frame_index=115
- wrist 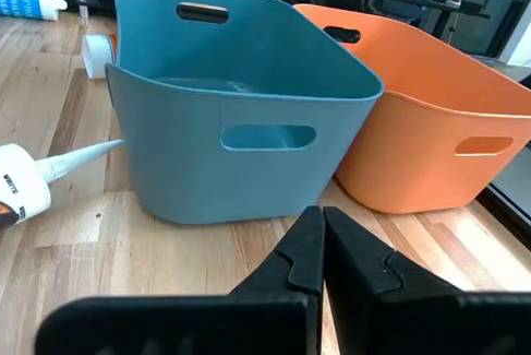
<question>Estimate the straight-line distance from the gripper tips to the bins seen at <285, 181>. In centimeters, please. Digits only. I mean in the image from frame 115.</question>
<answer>14.1</answer>
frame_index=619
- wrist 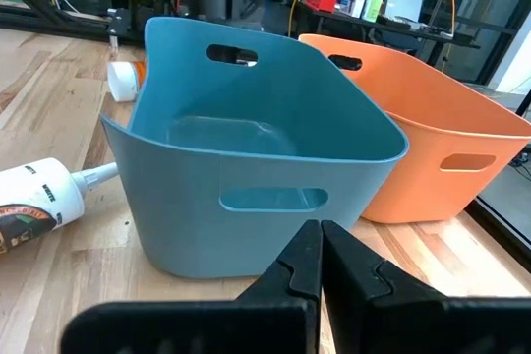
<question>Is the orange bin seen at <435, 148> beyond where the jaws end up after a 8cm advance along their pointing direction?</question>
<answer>yes</answer>
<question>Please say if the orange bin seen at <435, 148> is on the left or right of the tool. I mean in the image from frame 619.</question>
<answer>right</answer>
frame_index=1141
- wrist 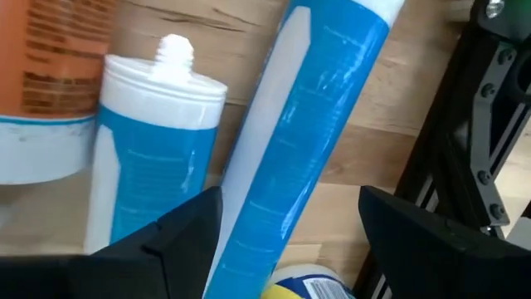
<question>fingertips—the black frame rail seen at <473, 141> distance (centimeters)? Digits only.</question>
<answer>12.5</answer>
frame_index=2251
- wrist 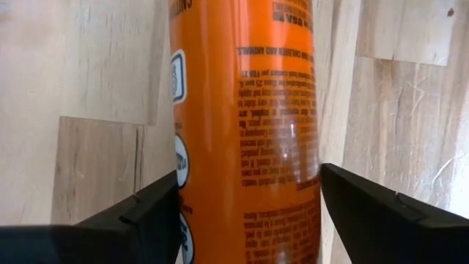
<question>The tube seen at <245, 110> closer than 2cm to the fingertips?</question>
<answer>no</answer>
